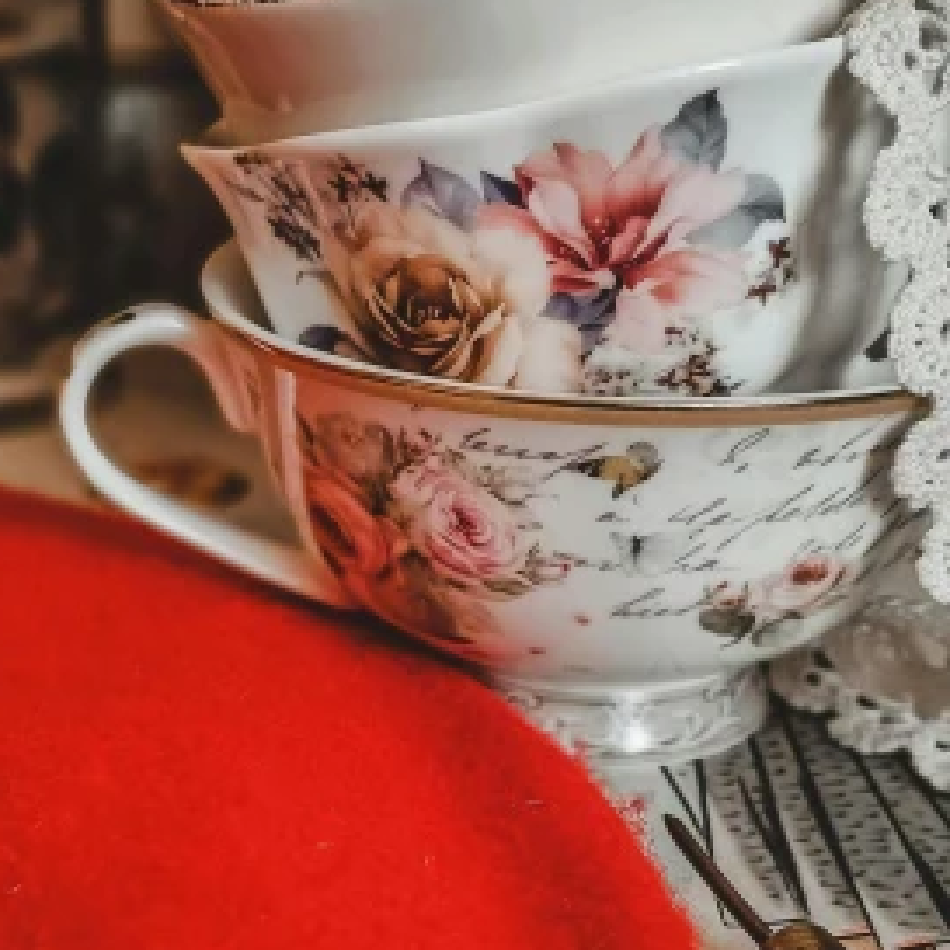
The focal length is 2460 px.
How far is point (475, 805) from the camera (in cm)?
34.7
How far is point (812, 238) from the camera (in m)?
0.335
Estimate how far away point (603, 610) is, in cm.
35.7
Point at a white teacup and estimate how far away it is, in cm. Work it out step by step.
Pixel: (537, 516)
Edge pixels: (64, 405), (857, 593)
Size in pixels = √((857 - 64)² + (593 - 405)²) = 815 px
True size ≈ 11.8 cm
Depth = focal length · true size / size in pixels = 2460 · 11.8 / 815 = 35.6 cm
